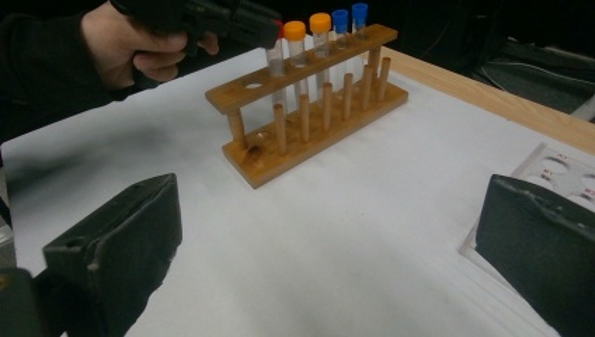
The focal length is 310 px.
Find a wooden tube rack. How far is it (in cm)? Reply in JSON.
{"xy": [265, 150], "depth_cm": 33.0}
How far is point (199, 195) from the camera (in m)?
0.310
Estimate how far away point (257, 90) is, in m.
0.287
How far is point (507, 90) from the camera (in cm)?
149.7
